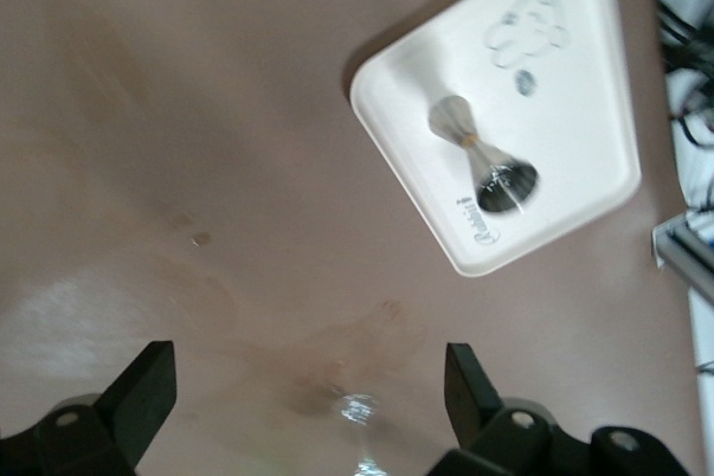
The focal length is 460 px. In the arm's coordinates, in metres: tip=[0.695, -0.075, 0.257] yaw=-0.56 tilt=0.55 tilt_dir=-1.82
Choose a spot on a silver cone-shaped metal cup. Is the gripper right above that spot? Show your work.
Silver cone-shaped metal cup: pixel (505, 179)
Going straight down, the gripper lands at: (264, 95)
Error right in the image ≈ 0.155 m
Error up in the image ≈ -0.028 m
Image right, in the arm's axes = (cos(yaw), sin(yaw)) = (cos(-0.56), sin(-0.56)) = (0.847, -0.531)
Image up, in the arm's axes = (-sin(yaw), cos(yaw)) = (0.531, 0.847)
Move = error right × image right + error up × image up = 0.155 × (0.847, -0.531) + (-0.028) × (0.531, 0.847) = (0.116, -0.106) m
Goal = tip + move = (0.695, -0.075) + (0.116, -0.106) = (0.811, -0.181) m
Length of the move = √(0.116² + (-0.106)²) = 0.157 m
Lined up (within 0.02 m)? 0.157 ≥ 0.02, so no
